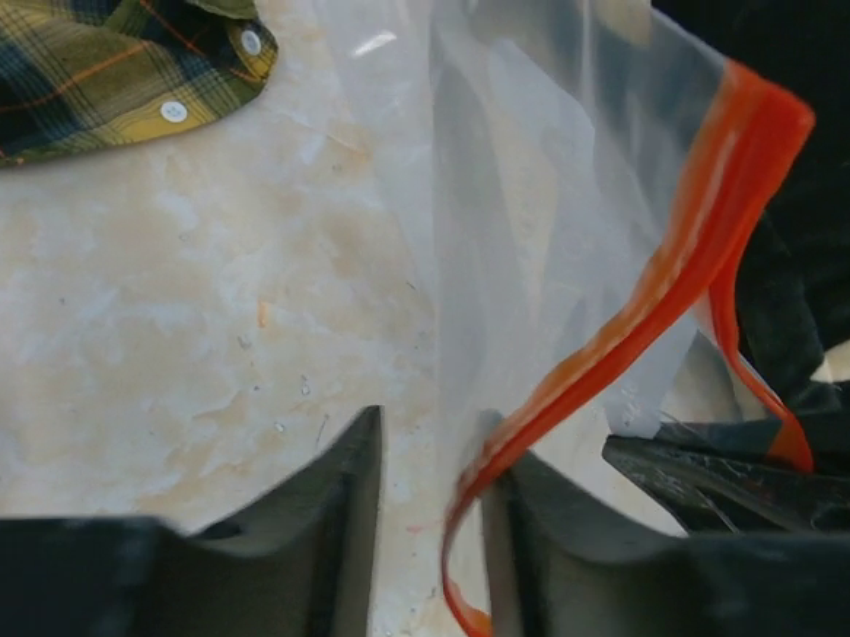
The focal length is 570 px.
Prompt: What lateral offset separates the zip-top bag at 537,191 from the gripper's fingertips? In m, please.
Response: right 0.074 m

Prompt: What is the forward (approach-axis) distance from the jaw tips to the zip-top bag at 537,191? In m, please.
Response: 0.266 m

